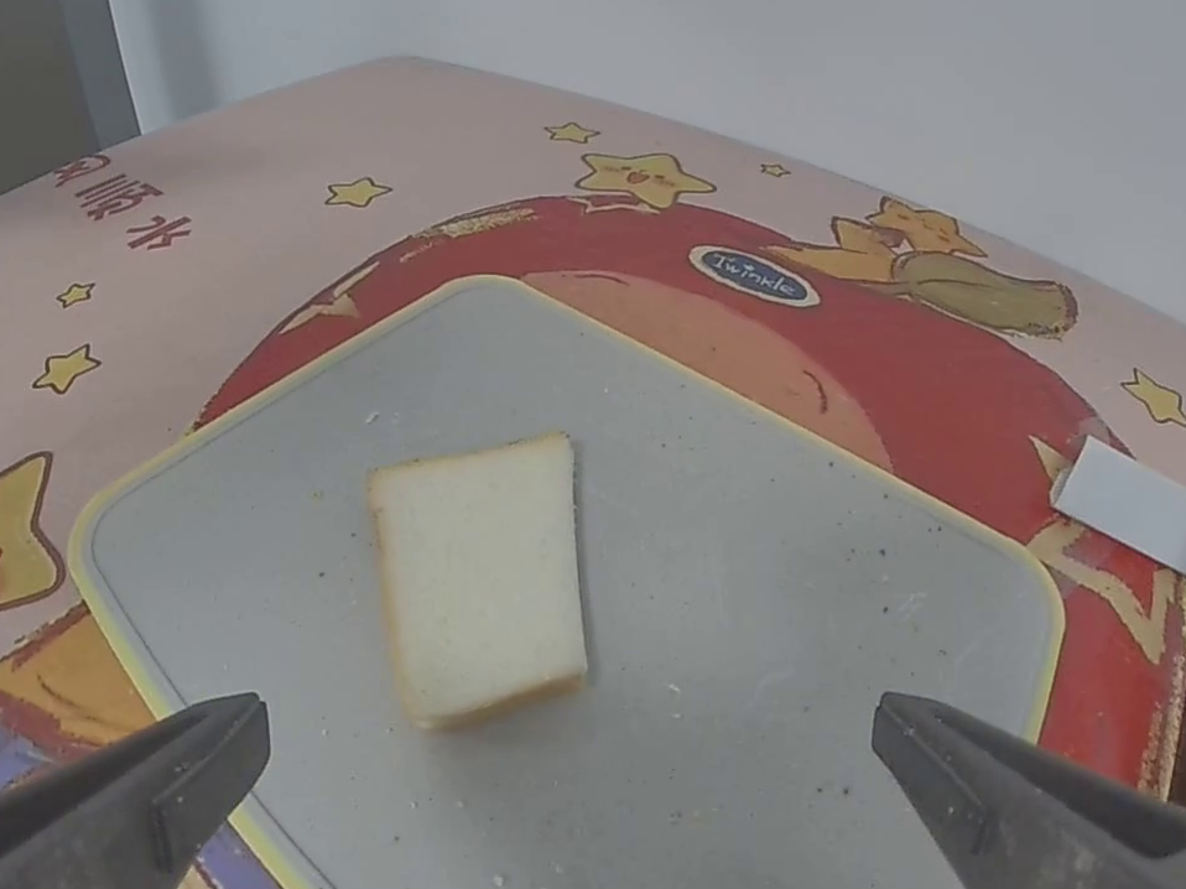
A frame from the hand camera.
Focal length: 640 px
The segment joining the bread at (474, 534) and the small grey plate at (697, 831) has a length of 9.5cm.
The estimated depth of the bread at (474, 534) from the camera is 17.6cm.
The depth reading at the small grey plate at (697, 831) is 12.6cm.
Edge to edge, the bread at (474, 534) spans 5.2cm.
